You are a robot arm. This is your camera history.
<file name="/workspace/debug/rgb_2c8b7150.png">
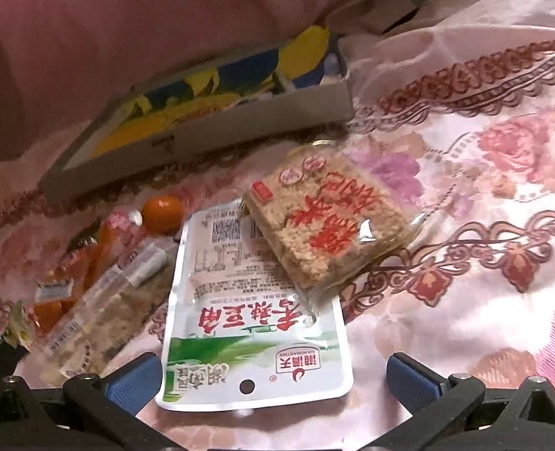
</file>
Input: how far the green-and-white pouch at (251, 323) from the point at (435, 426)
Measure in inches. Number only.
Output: 4.9
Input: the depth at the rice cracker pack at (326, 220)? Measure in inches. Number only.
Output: 7.8
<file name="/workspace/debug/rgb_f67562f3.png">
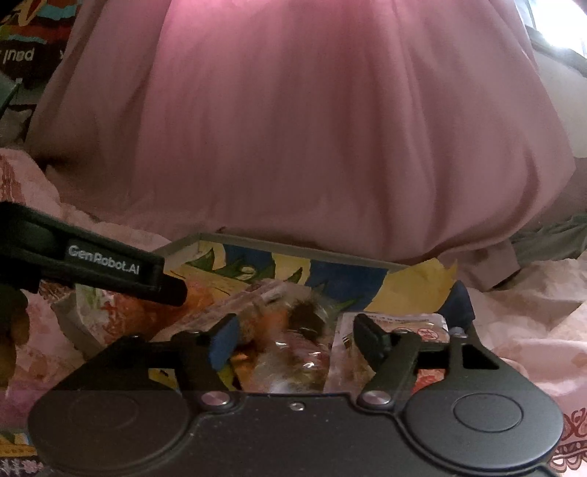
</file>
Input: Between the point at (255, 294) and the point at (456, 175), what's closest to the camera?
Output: point at (255, 294)
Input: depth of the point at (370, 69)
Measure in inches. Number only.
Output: 12.5
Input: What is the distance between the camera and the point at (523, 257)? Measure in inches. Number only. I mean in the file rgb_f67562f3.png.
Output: 13.9
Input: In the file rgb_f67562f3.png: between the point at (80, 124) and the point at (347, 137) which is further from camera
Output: point at (80, 124)
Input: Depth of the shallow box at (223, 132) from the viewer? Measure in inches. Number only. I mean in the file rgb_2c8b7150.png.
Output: 11.5
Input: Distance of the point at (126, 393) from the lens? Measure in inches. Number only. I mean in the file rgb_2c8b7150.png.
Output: 3.7
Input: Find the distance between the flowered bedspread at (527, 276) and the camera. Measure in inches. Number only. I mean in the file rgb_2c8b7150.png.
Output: 5.5
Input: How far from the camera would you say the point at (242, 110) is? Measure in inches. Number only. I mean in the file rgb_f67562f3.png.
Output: 19.3
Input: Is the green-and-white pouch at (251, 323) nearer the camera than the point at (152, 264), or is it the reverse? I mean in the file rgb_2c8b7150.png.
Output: green-and-white pouch at (251, 323)
